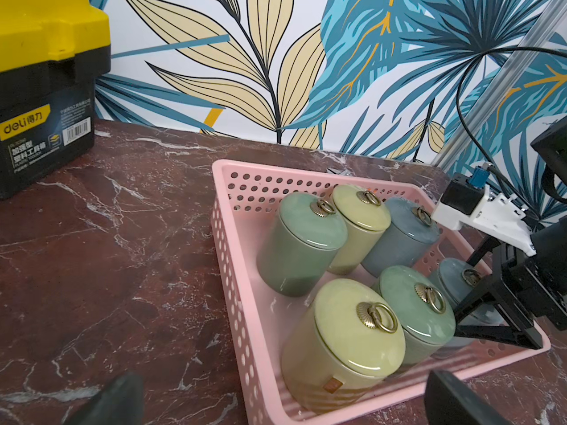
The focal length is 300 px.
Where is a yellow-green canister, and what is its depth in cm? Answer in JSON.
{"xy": [344, 349], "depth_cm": 21.9}
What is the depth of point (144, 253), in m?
0.318
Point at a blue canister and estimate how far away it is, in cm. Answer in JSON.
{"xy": [406, 240], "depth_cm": 37.7}
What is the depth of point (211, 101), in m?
0.524
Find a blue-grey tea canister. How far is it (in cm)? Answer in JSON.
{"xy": [454, 277], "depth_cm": 33.1}
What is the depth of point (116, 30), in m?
0.411
